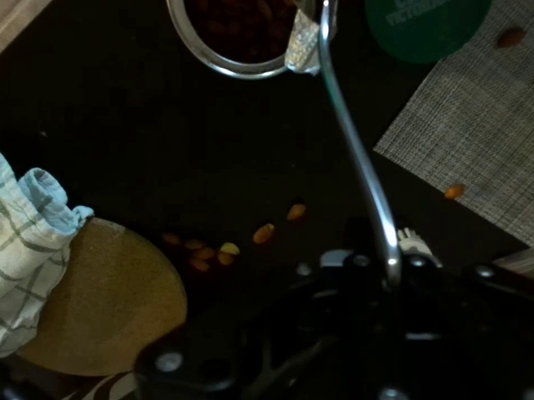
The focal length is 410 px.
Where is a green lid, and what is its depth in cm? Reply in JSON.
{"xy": [421, 28], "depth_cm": 28.6}
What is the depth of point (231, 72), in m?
0.237
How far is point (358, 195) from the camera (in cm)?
35.2
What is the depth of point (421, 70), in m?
0.305
